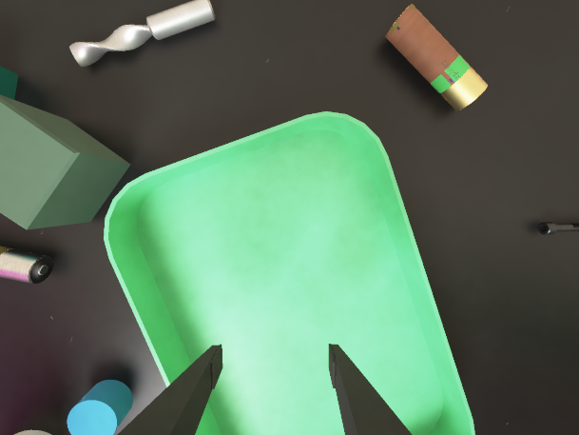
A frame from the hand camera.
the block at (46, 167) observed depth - 12.9 cm.
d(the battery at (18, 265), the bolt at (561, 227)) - 36.4 cm.
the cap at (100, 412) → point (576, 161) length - 37.5 cm.
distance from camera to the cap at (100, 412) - 16.9 cm.
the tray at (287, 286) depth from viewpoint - 18.4 cm.
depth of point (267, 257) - 18.2 cm.
